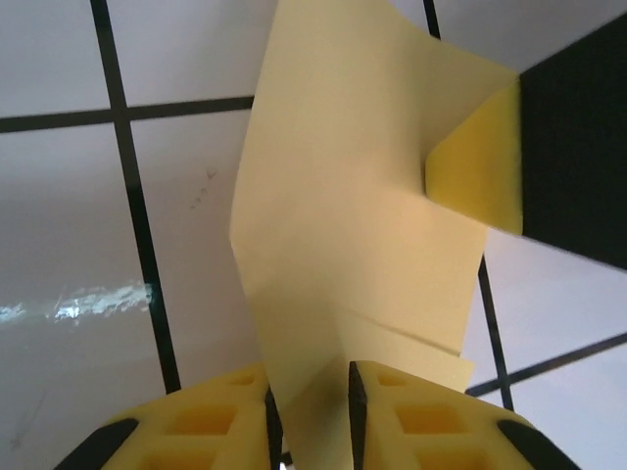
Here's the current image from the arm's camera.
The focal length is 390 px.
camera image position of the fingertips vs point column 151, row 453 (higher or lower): higher
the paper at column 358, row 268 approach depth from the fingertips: 26 mm
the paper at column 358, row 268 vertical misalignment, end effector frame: up 15 mm
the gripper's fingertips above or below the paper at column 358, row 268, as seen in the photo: below
